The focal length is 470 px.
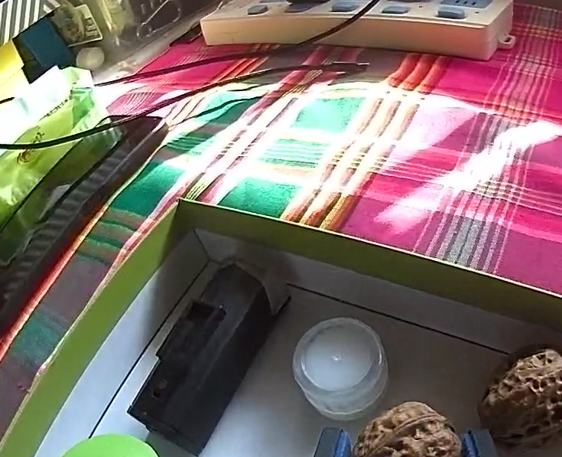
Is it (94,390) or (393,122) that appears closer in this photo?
(94,390)

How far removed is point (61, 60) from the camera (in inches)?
19.89

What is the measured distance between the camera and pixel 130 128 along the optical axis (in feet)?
0.988

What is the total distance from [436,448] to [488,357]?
0.047m

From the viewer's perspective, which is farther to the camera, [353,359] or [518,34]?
[518,34]

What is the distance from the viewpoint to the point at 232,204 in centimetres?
22.1

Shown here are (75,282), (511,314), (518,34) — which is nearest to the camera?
(511,314)

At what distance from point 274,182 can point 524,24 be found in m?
0.249

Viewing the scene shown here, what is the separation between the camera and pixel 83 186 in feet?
0.915

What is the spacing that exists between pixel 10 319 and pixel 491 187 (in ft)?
0.806

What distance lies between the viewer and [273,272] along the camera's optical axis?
160 millimetres

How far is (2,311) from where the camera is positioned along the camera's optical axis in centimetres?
21.4

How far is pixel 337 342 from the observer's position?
0.133 m

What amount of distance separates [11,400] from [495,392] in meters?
0.204

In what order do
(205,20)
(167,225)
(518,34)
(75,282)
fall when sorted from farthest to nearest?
1. (205,20)
2. (518,34)
3. (75,282)
4. (167,225)

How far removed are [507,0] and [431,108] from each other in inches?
5.57

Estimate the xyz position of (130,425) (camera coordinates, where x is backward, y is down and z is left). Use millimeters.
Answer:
(-154, 66, 58)

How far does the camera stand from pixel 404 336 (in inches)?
5.74

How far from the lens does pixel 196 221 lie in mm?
180

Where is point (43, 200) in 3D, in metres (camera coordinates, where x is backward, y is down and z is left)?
(-0.299, -0.027, 0.167)

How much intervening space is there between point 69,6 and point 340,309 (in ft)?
1.610

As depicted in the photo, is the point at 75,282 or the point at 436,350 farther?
the point at 75,282

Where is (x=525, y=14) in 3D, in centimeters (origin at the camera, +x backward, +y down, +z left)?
(-32.5, -18.8, -18.5)
